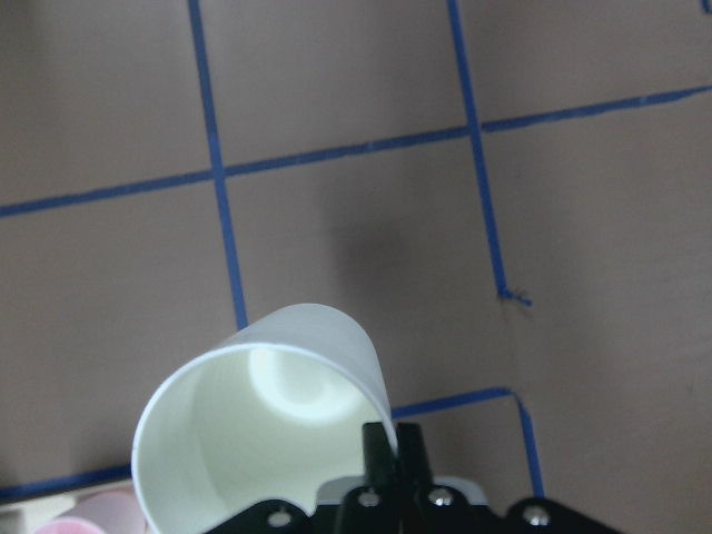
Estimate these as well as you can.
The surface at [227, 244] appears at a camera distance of 45.8 cm.
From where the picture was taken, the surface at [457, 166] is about 47.3 cm away.
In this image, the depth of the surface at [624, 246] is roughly 48.1 cm.
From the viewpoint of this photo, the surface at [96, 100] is 45.7 cm away.
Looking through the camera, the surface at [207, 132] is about 46.0 cm away.
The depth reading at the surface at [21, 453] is 44.2 cm.
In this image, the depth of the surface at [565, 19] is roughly 48.5 cm.
